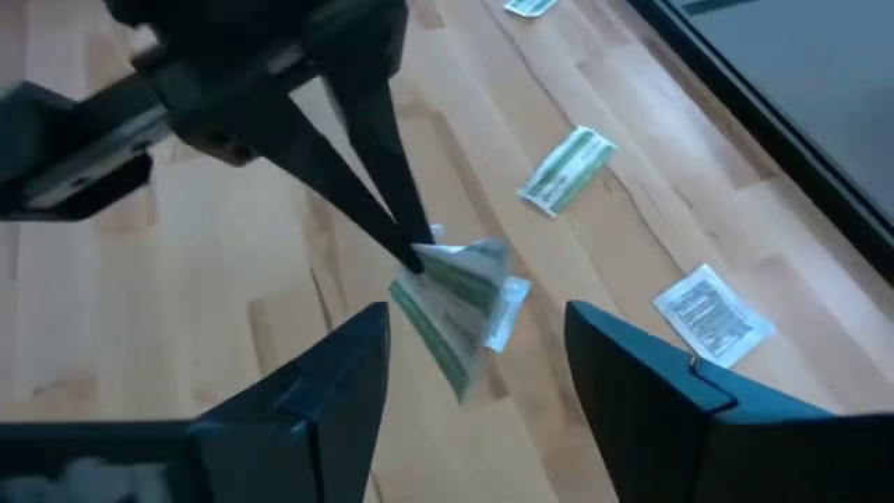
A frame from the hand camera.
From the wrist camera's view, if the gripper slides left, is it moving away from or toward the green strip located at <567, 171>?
away from

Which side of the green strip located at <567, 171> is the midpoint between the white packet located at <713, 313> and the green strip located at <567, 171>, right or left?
right

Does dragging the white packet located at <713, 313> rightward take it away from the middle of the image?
yes

